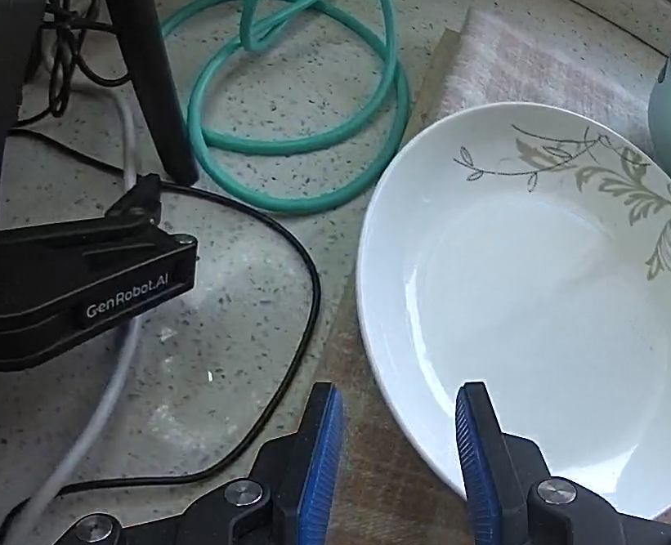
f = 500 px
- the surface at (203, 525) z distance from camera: 2.9 in
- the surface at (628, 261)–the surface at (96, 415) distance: 9.5 in
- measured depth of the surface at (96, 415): 6.5 in
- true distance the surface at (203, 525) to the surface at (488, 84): 9.4 in
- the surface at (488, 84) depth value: 9.4 in
